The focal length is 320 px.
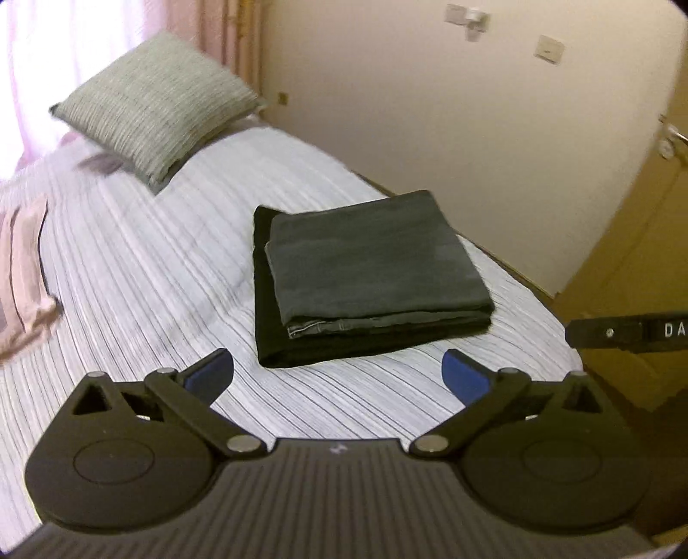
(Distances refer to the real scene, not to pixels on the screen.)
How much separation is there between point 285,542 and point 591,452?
0.215 feet

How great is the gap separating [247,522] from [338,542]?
1.5 centimetres

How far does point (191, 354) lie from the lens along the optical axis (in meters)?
0.385

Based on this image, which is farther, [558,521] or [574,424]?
[574,424]

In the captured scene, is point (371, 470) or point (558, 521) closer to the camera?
point (558, 521)

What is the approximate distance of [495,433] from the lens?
6.2cm

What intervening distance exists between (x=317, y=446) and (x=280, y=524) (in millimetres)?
22

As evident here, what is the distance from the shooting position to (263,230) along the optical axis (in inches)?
19.01

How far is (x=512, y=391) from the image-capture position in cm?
8.1

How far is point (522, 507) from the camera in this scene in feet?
0.133

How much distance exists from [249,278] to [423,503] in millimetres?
437

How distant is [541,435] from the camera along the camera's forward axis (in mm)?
58

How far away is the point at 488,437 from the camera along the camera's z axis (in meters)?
0.061

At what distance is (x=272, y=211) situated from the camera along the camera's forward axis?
50.6 cm

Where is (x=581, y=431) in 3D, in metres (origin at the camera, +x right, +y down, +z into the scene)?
(0.058, 0.034, 0.055)

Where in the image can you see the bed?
(142, 275)

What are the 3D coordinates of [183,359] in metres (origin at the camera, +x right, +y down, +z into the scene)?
(-0.209, 0.092, 0.379)
